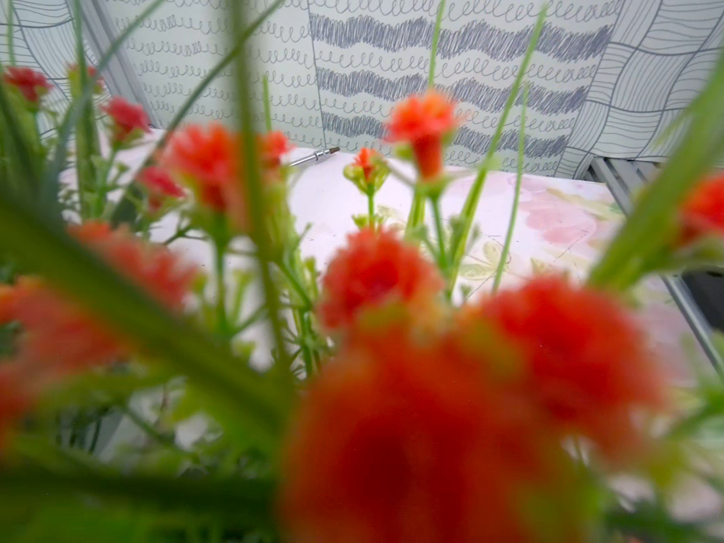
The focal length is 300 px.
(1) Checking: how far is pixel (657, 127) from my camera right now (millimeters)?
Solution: Roughly 329 mm
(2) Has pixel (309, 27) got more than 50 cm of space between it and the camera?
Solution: No
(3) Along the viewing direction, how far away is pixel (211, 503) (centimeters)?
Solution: Roughly 6.7 cm
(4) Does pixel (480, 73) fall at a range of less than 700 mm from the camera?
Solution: Yes
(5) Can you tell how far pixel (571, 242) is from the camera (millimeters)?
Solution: Roughly 262 mm
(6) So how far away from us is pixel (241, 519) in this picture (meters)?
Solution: Roughly 0.070 m
